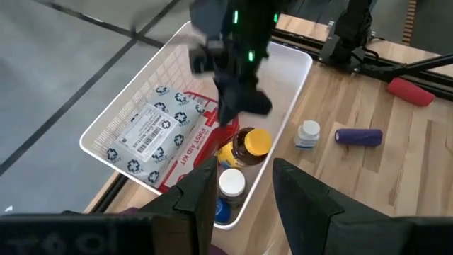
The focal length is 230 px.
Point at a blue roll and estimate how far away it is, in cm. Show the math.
Location: (350, 137)
Edge pixels: (335, 137), (381, 137)
Size in the image = 381 − 335 = 46 px
Physical size ≈ 10.9 cm
Depth = focal length × physical size ÷ size in the image = 230 × 10.9 ÷ 46 = 54.5 cm
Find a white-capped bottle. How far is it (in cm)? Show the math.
Location: (308, 129)
Edge pixels: (297, 131), (317, 139)
Size in the image = √((317 − 297)² + (139 − 131)²) = 22 px
Physical size ≈ 5.0 cm
Depth = focal length × physical size ÷ size in the image = 230 × 5.0 ÷ 22 = 52.3 cm
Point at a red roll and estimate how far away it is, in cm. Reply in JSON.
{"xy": [413, 94], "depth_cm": 62.5}
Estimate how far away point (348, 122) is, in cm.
62.3
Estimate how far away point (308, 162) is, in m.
0.570
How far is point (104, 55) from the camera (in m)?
1.991
